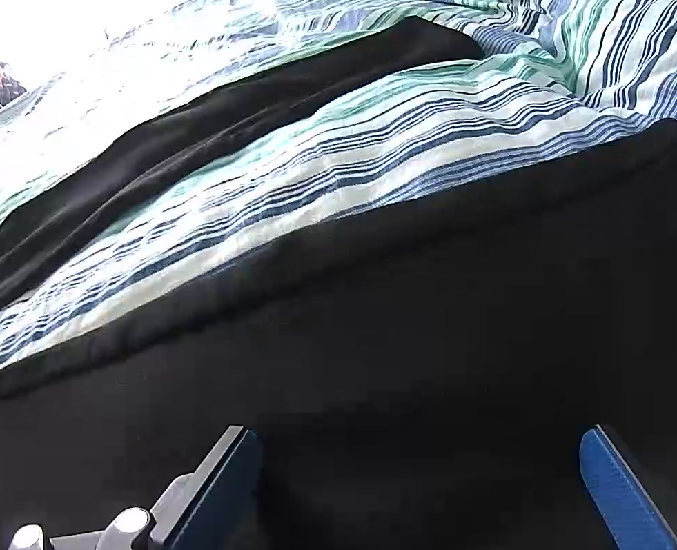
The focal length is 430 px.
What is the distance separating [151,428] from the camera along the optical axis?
13.9 centimetres

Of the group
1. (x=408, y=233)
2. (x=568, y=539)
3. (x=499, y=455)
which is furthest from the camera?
(x=408, y=233)

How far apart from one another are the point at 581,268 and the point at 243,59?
1.583ft

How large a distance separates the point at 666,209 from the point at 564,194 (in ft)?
0.142

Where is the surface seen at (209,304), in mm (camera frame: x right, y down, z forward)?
(-53, 11, 169)

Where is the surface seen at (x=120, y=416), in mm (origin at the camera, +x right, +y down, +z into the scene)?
(-89, 53, 147)

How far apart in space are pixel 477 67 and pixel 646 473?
28.1 centimetres

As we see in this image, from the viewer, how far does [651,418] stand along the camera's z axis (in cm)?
9.0

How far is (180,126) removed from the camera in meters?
0.348

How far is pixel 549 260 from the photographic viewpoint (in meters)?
0.134

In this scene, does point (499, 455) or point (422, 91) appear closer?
point (499, 455)

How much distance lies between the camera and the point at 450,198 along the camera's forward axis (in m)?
0.168

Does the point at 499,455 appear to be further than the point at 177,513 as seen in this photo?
Yes

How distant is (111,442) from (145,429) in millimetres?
19

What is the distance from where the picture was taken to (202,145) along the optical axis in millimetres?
295

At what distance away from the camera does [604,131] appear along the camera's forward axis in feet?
0.575

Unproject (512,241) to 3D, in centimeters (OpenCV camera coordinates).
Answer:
(6.2, -1.3, 14.4)

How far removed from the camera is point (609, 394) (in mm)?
100

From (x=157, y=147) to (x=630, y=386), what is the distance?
1.206ft

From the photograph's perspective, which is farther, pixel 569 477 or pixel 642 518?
pixel 569 477

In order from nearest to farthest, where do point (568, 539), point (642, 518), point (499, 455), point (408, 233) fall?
1. point (642, 518)
2. point (568, 539)
3. point (499, 455)
4. point (408, 233)

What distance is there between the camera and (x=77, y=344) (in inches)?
7.19

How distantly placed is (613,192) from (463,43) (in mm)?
234
